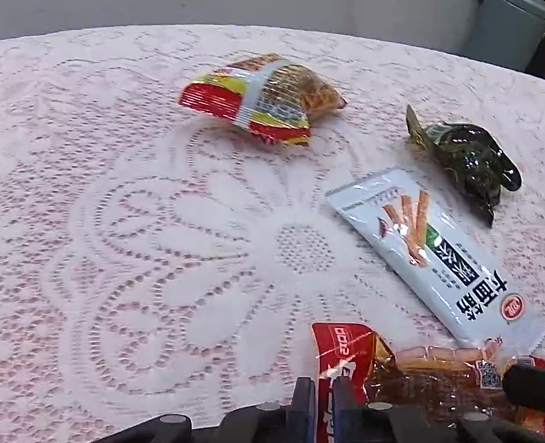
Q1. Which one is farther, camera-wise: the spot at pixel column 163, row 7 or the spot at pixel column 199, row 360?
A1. the spot at pixel column 163, row 7

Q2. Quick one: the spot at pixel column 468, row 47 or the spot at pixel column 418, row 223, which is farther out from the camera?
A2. the spot at pixel column 468, row 47

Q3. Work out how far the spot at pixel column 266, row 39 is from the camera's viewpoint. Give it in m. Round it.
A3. approx. 0.40 m

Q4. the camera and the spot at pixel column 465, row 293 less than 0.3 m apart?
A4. yes

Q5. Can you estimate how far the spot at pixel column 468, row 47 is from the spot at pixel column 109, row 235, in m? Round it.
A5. approx. 1.54 m

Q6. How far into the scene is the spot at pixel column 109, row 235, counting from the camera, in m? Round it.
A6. approx. 0.21 m

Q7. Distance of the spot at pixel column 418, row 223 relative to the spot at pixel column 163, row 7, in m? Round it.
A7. approx. 1.32 m

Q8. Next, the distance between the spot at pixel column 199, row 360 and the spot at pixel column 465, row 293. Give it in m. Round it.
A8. approx. 0.13 m

